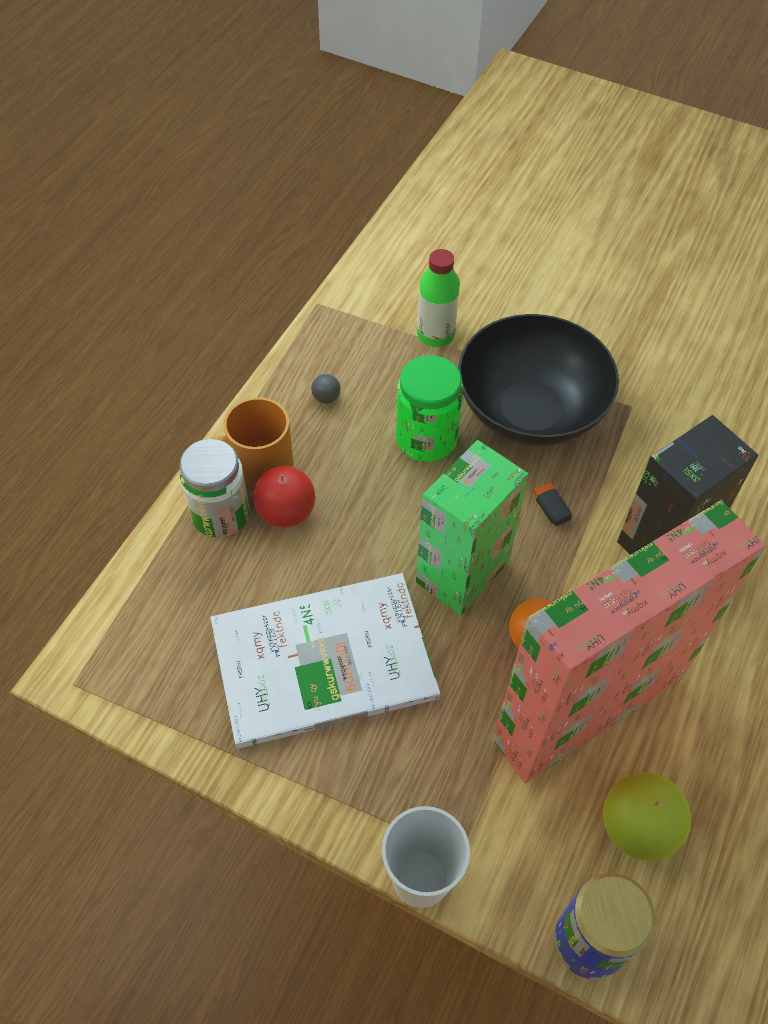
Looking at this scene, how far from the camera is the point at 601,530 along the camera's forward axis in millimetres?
1186

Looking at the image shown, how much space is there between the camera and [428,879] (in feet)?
3.182

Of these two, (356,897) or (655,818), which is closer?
(655,818)

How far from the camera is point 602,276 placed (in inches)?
55.40

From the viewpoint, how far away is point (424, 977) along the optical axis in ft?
5.432

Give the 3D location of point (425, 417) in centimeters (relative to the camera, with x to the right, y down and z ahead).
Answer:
(4.7, -10.6, 115.5)

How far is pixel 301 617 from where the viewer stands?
1102 millimetres

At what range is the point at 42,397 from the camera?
7.512 feet

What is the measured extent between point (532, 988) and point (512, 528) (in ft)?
3.092

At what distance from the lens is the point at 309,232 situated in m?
2.584

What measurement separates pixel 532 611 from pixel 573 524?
0.165 metres

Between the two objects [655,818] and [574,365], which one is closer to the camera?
[655,818]

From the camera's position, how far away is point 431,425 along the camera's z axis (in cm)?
116.7

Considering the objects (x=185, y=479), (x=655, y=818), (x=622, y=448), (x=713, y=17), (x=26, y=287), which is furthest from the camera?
(x=713, y=17)

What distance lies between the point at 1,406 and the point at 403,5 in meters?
1.514

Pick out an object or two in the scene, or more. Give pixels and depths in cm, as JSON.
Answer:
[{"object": "mug", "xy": [258, 431], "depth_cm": 122.7}, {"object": "can", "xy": [604, 926], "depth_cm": 83.7}]

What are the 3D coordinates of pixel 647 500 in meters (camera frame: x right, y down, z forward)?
(0.277, -0.012, 1.082)

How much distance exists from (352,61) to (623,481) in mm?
2188
